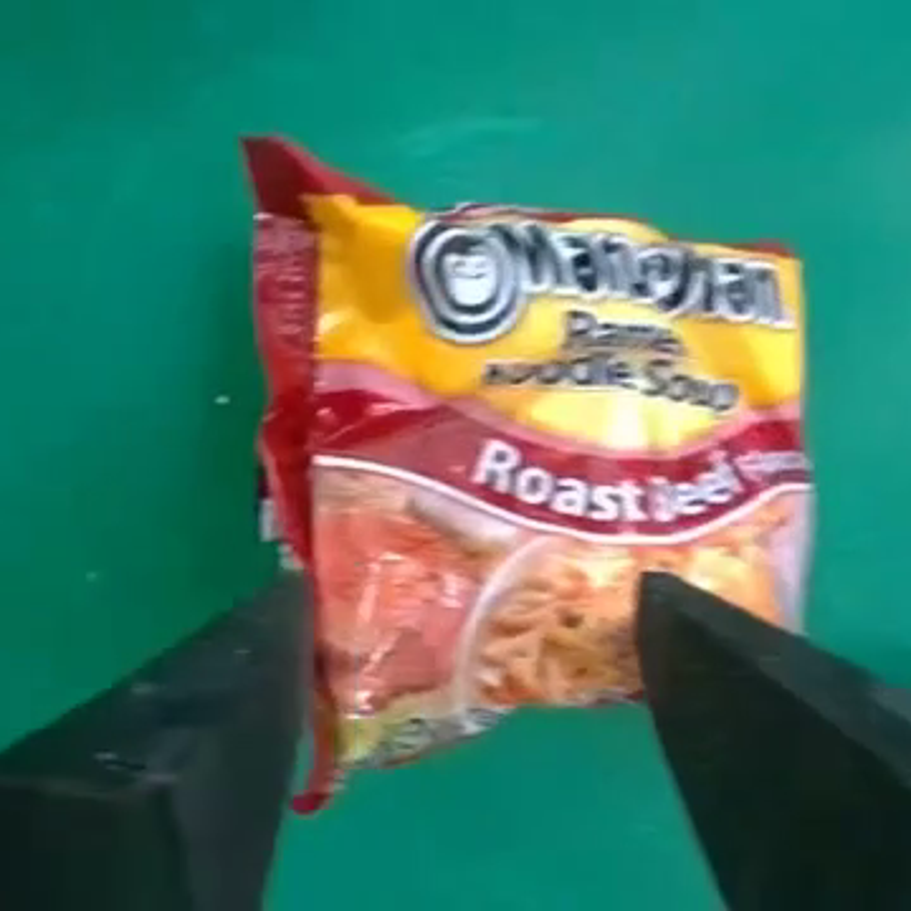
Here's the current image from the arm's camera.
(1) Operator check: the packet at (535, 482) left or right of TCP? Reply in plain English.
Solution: Right.
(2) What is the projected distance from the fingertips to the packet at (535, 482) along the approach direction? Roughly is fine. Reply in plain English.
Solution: The packet at (535, 482) is 4 cm ahead.
